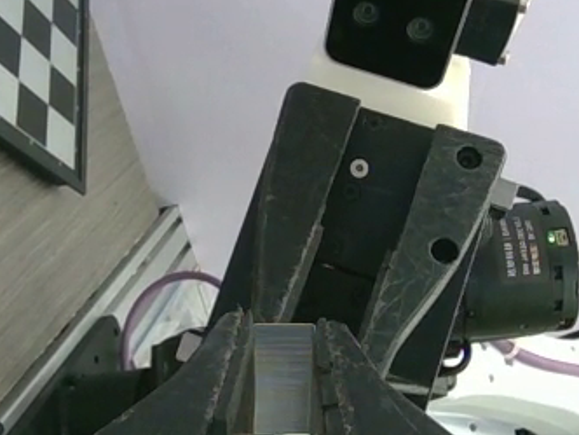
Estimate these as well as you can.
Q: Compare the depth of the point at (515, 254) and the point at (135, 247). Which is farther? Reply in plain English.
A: The point at (135, 247) is deeper.
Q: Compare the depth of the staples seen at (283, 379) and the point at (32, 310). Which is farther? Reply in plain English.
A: The point at (32, 310) is deeper.
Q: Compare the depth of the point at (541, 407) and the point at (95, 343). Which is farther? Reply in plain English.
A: The point at (95, 343) is deeper.
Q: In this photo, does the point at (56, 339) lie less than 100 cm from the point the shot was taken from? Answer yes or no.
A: yes
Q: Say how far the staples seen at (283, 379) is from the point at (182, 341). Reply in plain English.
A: I get 33.4 cm.
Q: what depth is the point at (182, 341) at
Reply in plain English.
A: 46.9 cm, roughly.
